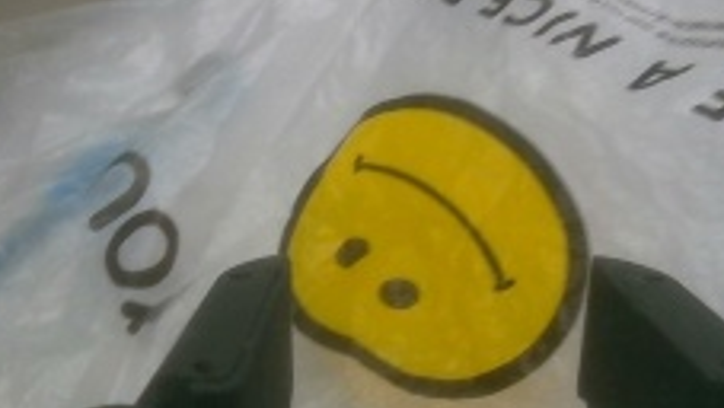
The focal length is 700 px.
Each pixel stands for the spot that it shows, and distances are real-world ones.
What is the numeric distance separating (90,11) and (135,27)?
0.029m

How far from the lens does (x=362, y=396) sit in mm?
206

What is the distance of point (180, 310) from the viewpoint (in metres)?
0.235

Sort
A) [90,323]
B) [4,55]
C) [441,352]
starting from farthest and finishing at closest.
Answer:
[4,55]
[90,323]
[441,352]

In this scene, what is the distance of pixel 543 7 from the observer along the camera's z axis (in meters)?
0.226

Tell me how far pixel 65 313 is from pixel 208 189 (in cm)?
7.0

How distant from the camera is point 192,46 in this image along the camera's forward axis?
34.0cm

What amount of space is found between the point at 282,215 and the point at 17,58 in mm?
169

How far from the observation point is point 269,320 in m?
0.087

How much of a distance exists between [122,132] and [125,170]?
2.5 centimetres

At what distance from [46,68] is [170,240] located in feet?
0.458

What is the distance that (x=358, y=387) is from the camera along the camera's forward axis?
0.680 feet

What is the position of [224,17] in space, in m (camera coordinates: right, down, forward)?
(-0.067, -0.091, 0.350)

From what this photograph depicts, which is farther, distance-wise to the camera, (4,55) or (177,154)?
(4,55)

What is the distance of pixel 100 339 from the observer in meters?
0.230

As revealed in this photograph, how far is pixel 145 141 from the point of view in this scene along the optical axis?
296 millimetres

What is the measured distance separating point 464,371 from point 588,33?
4.31 inches

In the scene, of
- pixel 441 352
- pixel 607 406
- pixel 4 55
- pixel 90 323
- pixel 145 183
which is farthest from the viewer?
pixel 4 55

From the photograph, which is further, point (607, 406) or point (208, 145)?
point (208, 145)

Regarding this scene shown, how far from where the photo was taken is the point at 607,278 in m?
0.094

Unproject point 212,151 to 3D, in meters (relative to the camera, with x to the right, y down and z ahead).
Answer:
(-0.061, -0.021, 0.289)

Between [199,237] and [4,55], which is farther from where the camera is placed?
[4,55]

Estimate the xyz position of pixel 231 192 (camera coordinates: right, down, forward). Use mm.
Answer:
(-51, -4, 272)
